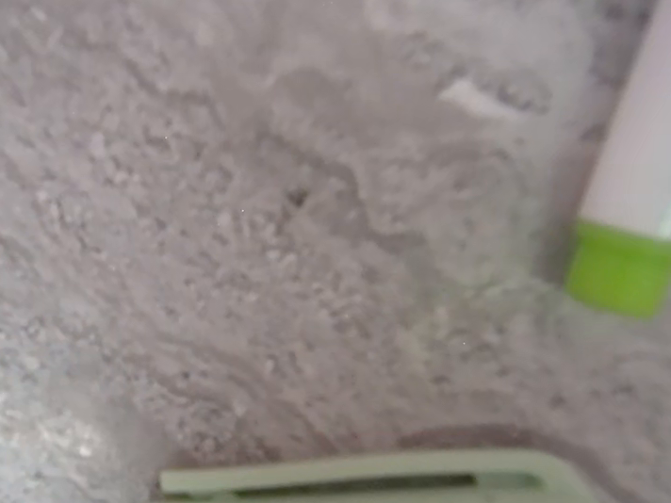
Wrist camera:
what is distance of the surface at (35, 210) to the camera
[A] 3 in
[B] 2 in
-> A
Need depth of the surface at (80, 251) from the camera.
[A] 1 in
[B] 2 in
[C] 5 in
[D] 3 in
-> D
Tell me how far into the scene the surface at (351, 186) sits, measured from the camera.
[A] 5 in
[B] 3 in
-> B
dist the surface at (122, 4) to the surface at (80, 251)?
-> 1 in.
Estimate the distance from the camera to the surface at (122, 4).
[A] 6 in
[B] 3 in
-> B
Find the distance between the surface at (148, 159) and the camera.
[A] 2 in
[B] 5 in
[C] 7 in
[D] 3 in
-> D
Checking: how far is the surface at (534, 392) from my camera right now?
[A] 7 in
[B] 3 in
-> B
